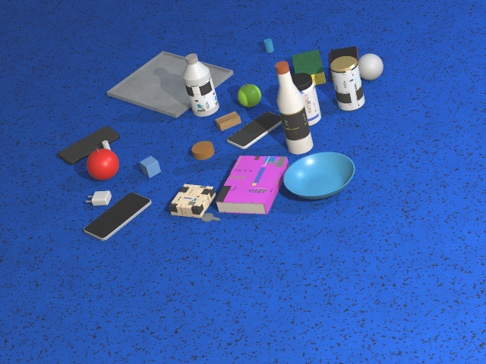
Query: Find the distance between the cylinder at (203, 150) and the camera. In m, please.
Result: Roughly 2.89 metres.
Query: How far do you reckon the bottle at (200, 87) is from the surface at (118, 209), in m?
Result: Roughly 0.41 metres.
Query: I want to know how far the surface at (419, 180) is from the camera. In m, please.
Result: Roughly 2.64 metres.
